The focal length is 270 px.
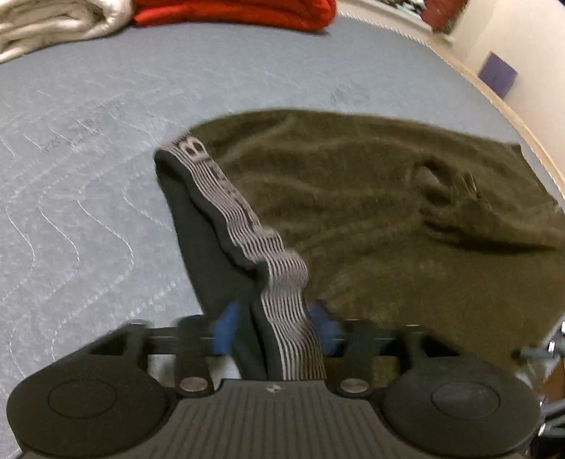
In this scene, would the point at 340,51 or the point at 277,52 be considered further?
the point at 340,51

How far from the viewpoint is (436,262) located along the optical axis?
0.239 metres

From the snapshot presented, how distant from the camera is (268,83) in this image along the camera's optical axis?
415mm

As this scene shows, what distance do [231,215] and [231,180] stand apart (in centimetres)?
4.7

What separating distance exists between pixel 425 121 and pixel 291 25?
0.492 metres

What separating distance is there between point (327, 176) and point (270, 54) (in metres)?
0.407

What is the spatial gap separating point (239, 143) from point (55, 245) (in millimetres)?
207

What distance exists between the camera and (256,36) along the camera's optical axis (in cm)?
57.2

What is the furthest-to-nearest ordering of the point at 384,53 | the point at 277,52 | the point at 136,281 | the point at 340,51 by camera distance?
the point at 384,53
the point at 340,51
the point at 277,52
the point at 136,281

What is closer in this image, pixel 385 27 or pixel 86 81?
pixel 86 81

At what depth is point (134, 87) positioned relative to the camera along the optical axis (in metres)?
0.343

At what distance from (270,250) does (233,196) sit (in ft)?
0.203

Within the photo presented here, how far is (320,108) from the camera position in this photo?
0.397m

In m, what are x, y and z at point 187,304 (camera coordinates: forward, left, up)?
(0.194, 0.072, -0.057)

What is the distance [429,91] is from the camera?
2.073ft

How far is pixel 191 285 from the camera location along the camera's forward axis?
0.203 metres

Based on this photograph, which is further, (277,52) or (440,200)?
(277,52)

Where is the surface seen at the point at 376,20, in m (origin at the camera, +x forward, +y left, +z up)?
(1.088, -0.513, 1.133)

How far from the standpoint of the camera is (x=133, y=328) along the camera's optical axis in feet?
0.270

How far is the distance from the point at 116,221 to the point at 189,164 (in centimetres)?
8.6

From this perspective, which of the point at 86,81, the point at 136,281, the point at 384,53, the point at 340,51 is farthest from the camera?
the point at 384,53

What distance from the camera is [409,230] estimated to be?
0.830 ft

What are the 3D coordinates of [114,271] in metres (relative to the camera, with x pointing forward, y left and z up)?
(0.193, 0.139, -0.033)
